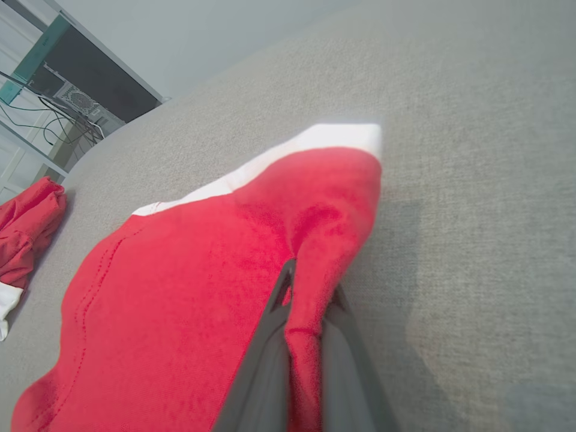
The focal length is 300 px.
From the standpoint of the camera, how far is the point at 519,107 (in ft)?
0.388

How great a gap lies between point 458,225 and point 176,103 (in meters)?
0.366

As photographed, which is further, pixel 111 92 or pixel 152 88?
pixel 111 92

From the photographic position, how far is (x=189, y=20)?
2.058 ft

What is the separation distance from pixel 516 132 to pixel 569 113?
0.060ft

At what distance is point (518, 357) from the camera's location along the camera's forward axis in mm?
80

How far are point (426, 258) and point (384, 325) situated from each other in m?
0.030

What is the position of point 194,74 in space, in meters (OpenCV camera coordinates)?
(-0.221, -0.337, 0.749)

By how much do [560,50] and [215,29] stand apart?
2.122 feet

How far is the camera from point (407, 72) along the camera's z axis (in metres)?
0.167

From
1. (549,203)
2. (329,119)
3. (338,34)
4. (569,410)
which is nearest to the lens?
(569,410)

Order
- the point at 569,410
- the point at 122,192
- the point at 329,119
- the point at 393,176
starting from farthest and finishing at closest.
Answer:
the point at 122,192
the point at 329,119
the point at 393,176
the point at 569,410

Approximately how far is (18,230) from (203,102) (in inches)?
10.18

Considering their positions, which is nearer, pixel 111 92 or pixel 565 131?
pixel 565 131

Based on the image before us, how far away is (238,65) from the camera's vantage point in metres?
0.335

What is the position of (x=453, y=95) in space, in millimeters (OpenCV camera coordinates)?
(79, -57, 140)

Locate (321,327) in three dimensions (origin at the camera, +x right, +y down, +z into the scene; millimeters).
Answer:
(8, 27, 70)

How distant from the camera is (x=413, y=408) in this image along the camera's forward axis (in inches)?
3.50

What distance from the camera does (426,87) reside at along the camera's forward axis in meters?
0.153

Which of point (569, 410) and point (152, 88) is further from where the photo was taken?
point (152, 88)

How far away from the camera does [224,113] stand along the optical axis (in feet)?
0.894

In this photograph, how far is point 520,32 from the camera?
13.9 cm

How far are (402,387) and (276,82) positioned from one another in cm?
23.3
